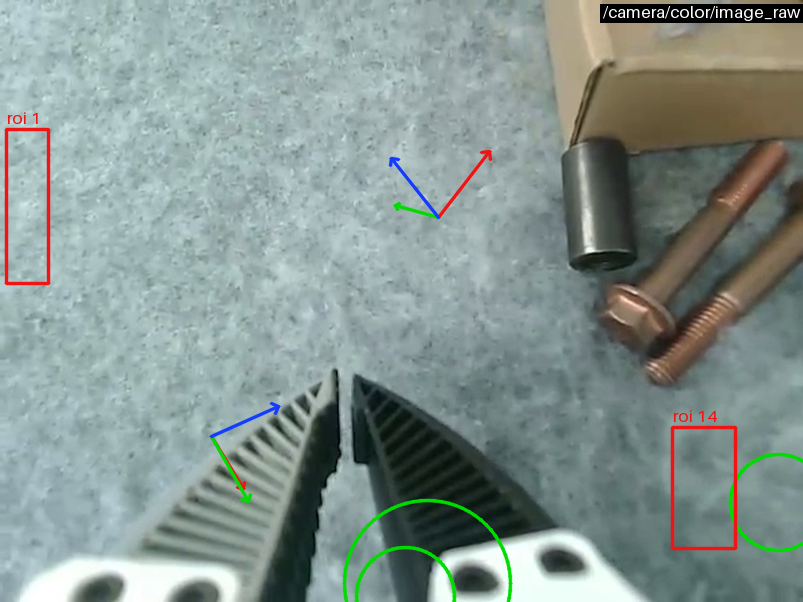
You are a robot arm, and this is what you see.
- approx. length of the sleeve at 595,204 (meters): 0.04
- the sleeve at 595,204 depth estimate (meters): 0.15
